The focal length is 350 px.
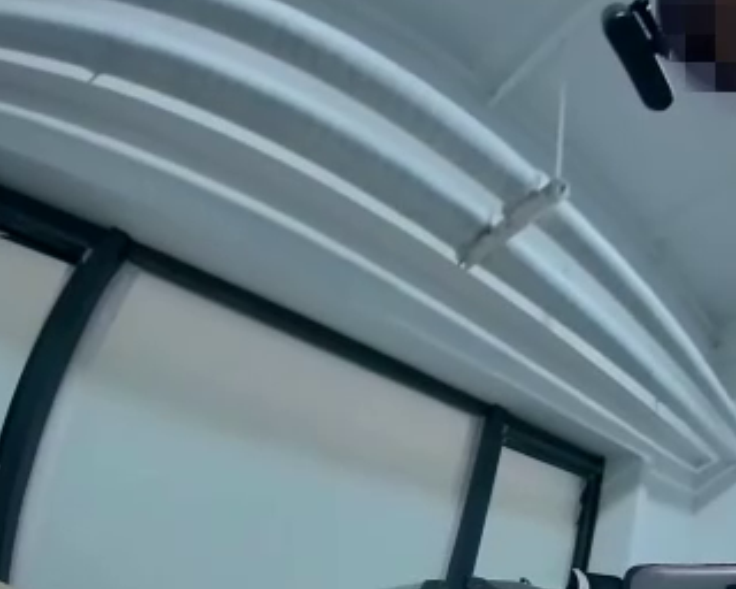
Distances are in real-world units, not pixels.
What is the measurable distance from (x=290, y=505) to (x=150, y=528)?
1.558 feet

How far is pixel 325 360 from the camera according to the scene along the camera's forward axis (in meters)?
1.318

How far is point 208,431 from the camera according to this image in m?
1.079

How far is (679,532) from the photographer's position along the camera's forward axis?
4.328 feet

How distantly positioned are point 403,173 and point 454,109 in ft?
0.672

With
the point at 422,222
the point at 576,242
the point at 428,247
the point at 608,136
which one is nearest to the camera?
the point at 576,242

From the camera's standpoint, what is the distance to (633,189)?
176.9 cm

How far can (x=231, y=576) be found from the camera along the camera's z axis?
0.887 metres

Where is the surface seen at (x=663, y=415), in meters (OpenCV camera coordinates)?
(1.557, 0.544, 1.348)

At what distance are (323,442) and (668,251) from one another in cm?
247.9

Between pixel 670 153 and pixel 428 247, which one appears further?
pixel 670 153

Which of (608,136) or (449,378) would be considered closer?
(449,378)

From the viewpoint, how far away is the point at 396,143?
0.914 metres

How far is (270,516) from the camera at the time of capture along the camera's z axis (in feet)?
3.332

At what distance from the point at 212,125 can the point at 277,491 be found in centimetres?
114.4

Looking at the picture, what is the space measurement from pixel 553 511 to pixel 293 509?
131.6 cm

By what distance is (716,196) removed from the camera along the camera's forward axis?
1.505m

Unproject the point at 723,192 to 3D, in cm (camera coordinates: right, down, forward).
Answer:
(196.6, -78.2, 146.1)

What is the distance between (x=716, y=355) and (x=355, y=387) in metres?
2.878

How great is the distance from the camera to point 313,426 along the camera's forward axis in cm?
119.9

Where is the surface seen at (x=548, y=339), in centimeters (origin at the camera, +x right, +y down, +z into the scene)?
(70.6, 14.8, 125.2)

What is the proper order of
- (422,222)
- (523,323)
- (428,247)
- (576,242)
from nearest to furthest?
(576,242) → (422,222) → (428,247) → (523,323)

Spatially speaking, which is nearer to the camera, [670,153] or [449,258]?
[449,258]
